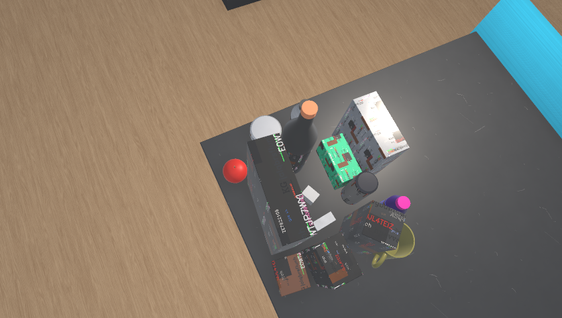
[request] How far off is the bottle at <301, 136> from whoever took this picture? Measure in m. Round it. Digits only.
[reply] 0.66
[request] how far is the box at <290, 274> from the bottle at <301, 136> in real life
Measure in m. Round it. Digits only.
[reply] 0.33
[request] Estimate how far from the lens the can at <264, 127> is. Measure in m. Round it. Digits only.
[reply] 0.86
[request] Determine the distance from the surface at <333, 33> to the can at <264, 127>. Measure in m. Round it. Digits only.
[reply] 1.49
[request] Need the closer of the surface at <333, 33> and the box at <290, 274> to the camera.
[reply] box at <290, 274>
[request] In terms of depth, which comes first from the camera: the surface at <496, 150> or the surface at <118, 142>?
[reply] surface at <496, 150>
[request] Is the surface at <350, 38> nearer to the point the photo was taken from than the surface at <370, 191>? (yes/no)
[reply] no
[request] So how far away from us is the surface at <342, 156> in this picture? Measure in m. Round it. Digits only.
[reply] 0.82
